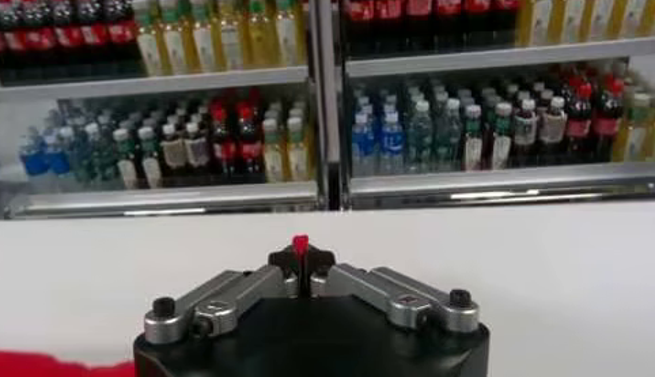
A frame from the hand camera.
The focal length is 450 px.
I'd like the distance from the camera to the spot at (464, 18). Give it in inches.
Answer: Somewhere near 44.7 in.
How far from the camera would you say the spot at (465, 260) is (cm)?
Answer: 35.5 cm.
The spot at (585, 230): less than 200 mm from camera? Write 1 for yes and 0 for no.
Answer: 0
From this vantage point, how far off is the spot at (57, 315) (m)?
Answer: 0.333 m.
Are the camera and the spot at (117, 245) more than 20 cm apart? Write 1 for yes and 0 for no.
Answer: 1
